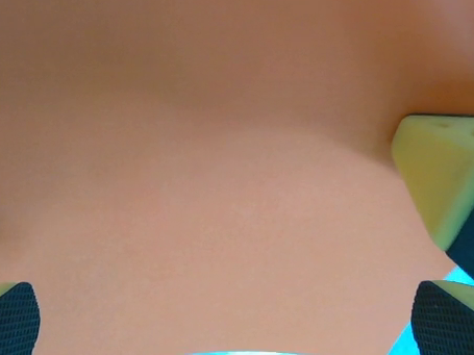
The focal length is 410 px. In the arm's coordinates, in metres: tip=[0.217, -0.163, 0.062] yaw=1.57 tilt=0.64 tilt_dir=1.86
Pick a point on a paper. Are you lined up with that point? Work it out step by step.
Paper: pixel (205, 105)
Going straight down, the gripper lands at: (135, 226)
Error right in the picture: about 0.022 m
Error up in the picture: about 0.037 m
Picture right, in the arm's axes = (cos(yaw), sin(yaw)) = (cos(1.57), sin(1.57)) = (0.001, 1.000)
Picture up, in the arm's axes = (-sin(yaw), cos(yaw)) = (-1.000, 0.001)
Move = error right * picture right + error up * picture up = 0.022 * (0.001, 1.000) + 0.037 * (-1.000, 0.001) = (-0.037, 0.022) m
Target = tip + move = (0.217, -0.163) + (-0.037, 0.022) = (0.180, -0.141) m
Distance to move = sqrt((-0.037)^2 + 0.022^2) = 0.043 m
Lined up (within 0.02 m)? 0.043 >= 0.02, so no
